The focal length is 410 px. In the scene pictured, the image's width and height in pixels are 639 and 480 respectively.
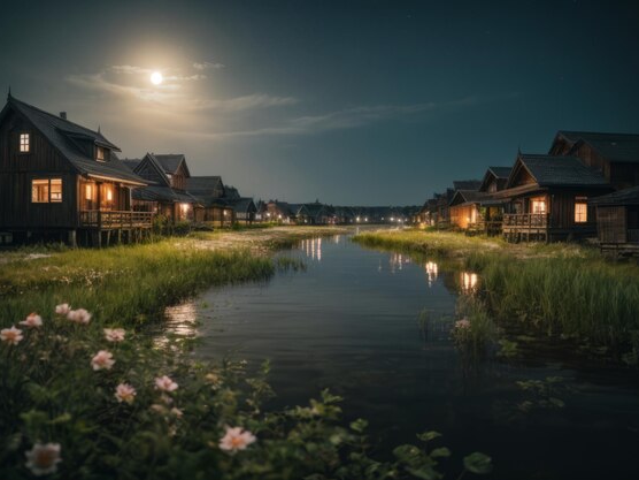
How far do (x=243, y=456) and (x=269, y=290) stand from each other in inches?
471

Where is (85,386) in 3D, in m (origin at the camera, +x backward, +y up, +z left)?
(-3.67, -1.30, 2.08)

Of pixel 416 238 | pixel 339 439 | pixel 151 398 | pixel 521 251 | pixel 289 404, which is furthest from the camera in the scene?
pixel 416 238

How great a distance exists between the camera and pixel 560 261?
15.5 m

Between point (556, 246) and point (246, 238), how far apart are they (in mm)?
23124

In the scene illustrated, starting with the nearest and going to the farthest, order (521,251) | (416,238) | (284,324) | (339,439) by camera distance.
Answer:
(339,439), (284,324), (521,251), (416,238)

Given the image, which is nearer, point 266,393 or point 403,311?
point 266,393

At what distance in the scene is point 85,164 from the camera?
25.8 m

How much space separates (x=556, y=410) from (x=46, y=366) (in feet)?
19.9

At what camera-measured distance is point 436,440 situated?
4.79 m

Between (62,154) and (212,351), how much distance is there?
22.4 metres

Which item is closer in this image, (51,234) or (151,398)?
(151,398)

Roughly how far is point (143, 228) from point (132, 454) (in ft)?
101

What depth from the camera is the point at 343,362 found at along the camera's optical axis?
24.4 feet

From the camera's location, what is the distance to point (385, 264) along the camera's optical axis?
933 inches

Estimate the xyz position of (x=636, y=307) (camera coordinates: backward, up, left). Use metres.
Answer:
(-8.18, -1.33, -6.21)

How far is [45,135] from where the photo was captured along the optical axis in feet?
80.5

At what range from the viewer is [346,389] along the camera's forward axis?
6.17 meters

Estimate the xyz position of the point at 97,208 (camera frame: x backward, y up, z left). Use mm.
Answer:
(-27658, 2068, 14903)

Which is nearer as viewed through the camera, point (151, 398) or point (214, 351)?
point (151, 398)

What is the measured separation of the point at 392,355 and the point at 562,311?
14.7 feet

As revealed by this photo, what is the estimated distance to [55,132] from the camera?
86.0 feet

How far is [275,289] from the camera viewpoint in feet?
49.8
